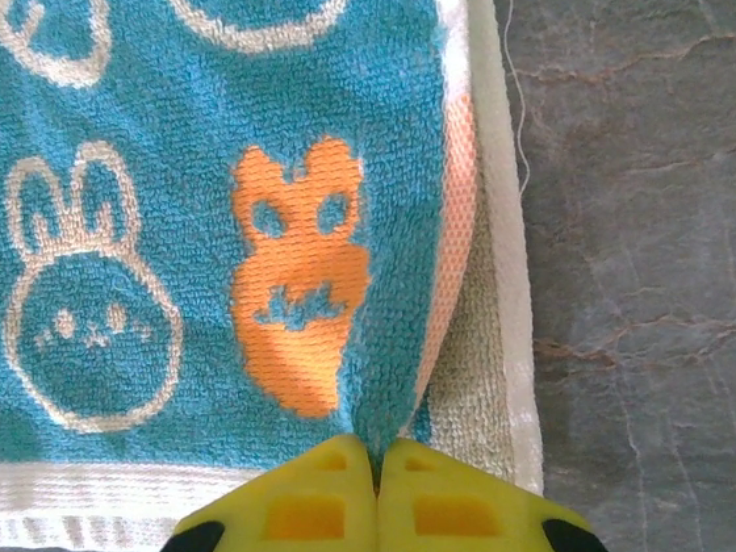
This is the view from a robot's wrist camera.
pixel x=255, y=439 / pixel x=575, y=415 distance (cm):
7.0
pixel x=502, y=3 / pixel x=164, y=327 distance (cm):
10.0
pixel x=108, y=7 / pixel x=180, y=492 distance (cm):
11.3
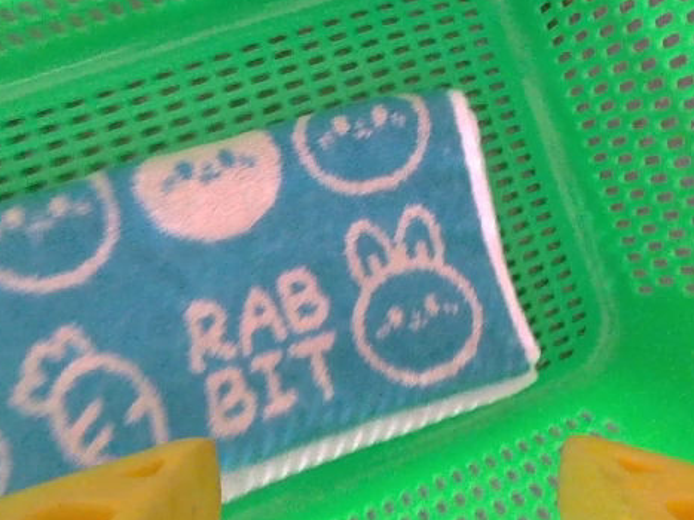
pixel x=401, y=165 / pixel x=271, y=388 distance (cm):
9.5
pixel x=271, y=284 / pixel x=275, y=280 distance (cm):
0.2
pixel x=568, y=182 / pixel x=592, y=351 distance (cm):
7.4
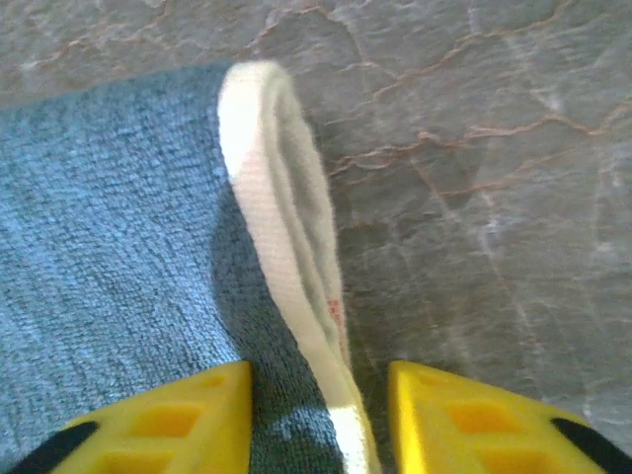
pixel x=474, y=220 / pixel x=106, y=126 distance (cm):
8.1
pixel x=441, y=213 / pixel x=513, y=135 distance (cm):
2.1
pixel x=24, y=129 / pixel x=519, y=288 distance (cm):
11.6
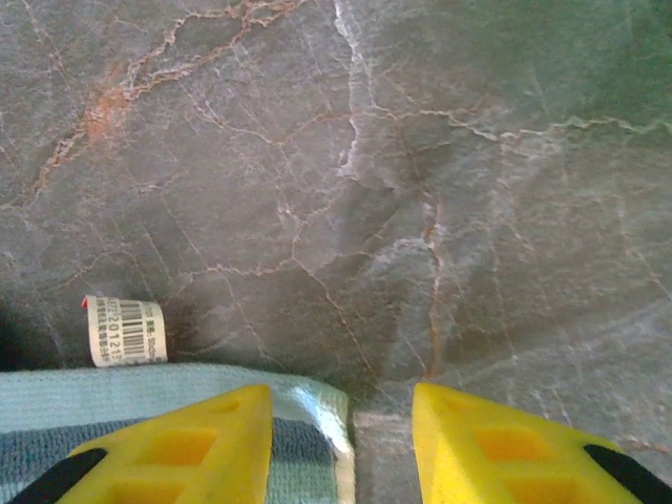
pixel x=60, y=356 / pixel x=350, y=335 distance (cm):
8.5
pixel x=150, y=254 / pixel x=495, y=442 distance (cm):
8.9
pixel x=617, y=123 / pixel x=181, y=334 distance (cm):
11.1
